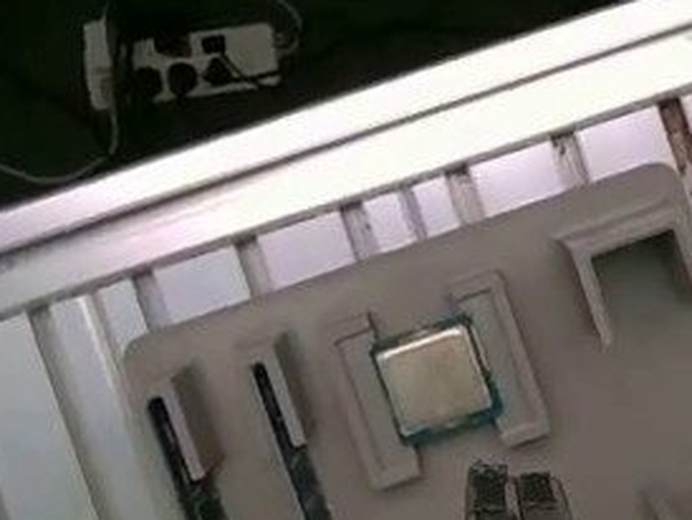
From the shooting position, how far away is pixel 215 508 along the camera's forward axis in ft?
1.189

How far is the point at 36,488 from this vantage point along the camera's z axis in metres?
0.383

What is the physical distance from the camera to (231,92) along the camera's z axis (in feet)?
3.878

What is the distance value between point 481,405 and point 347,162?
3.83 inches

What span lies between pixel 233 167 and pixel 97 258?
0.060 m

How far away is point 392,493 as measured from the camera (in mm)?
361

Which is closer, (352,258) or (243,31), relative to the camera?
(352,258)

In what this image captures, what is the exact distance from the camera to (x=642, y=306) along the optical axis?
34.4 centimetres

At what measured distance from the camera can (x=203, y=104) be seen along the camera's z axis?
46.74 inches

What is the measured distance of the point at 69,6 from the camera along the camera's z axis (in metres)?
1.207

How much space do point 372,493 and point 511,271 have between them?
9.3cm

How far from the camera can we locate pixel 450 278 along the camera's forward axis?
34.9 cm

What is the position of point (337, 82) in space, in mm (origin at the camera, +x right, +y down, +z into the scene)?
(-9, -209, 1169)

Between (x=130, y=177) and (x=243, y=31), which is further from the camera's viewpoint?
(x=243, y=31)

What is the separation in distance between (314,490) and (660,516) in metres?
0.118

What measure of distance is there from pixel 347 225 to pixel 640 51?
0.122 m

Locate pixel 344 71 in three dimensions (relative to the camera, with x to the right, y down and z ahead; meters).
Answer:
(0.000, -0.220, 1.167)

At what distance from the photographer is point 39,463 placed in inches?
15.05

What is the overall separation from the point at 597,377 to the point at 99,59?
958mm

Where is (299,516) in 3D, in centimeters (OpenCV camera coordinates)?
(-1.4, 8.4, 34.0)
